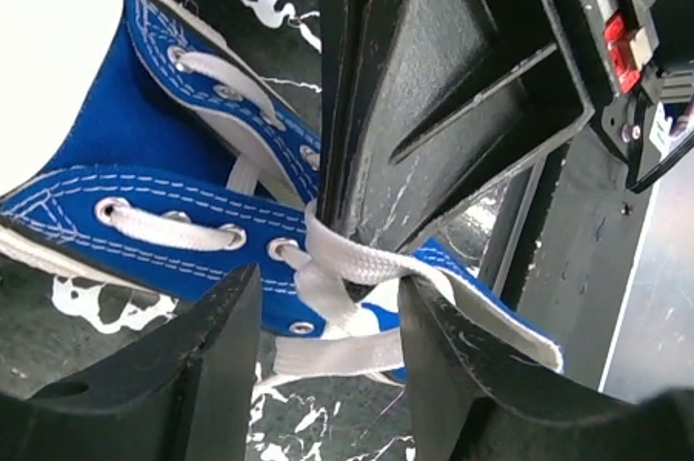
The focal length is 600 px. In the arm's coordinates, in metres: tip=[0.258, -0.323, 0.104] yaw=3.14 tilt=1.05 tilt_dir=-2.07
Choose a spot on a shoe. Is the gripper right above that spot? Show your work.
Shoe: pixel (70, 117)
Where the gripper would land: (333, 284)
Offset right in the picture: about -0.050 m
Offset up in the picture: about 0.042 m
Picture right, in the arm's axes = (cos(yaw), sin(yaw)) = (cos(3.14), sin(3.14)) = (-1.000, 0.002)
Picture up, in the arm's axes = (-sin(yaw), cos(yaw)) = (-0.002, -1.000)
Move = offset right * picture right + offset up * picture up = -0.050 * (-1.000, 0.002) + 0.042 * (-0.002, -1.000) = (0.050, -0.042) m
Target = tip + move = (0.258, -0.323) + (0.050, -0.042) = (0.308, -0.365) m
Length of the move = sqrt(0.050^2 + (-0.042)^2) = 0.065 m
Lined up (within 0.02 m)? 0.065 >= 0.02, so no
